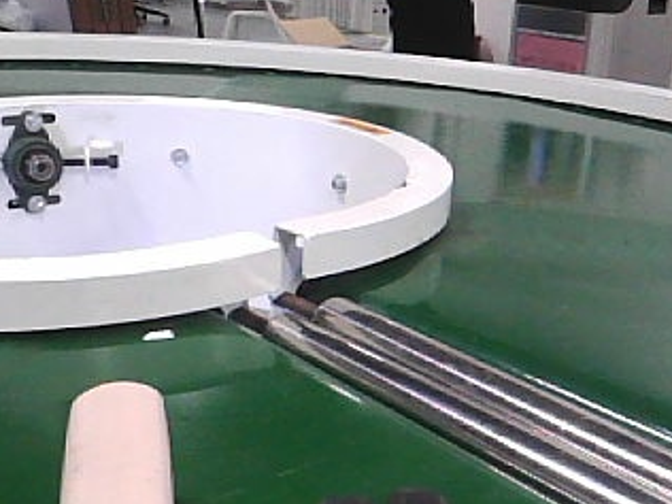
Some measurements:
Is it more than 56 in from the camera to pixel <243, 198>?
No.
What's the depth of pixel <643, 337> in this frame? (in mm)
Roughly 666 mm.
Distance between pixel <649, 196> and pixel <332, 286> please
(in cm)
Roughly 41.2 cm.
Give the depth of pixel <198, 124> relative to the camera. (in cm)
Roughly 115.4 cm.
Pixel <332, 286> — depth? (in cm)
Roughly 74.5 cm.
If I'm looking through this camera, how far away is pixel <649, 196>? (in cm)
Roughly 101.1 cm.
